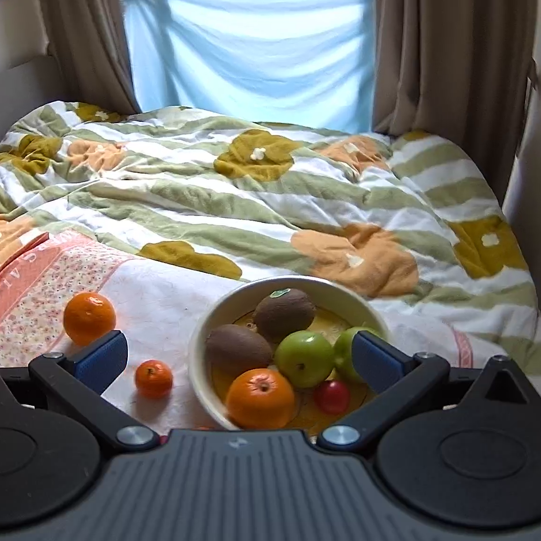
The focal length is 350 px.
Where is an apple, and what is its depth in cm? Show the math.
Pixel: (303, 357)
Edge pixels: (285, 376), (326, 339)
Size in the image = sqrt((326 - 285)**2 + (376 - 339)**2) = 55 px
Actual size ~ 4.9 cm
Distance from the camera = focal length * actual size / size in the image = 350 * 4.9 / 55 = 31.2 cm
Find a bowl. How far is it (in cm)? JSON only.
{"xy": [329, 295], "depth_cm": 38.4}
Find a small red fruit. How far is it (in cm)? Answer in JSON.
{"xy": [331, 393], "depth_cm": 28.5}
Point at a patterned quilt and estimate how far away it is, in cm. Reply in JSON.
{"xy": [402, 221], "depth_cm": 76.6}
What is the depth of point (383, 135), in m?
1.194
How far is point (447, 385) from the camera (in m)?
0.078
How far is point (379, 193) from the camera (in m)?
0.831
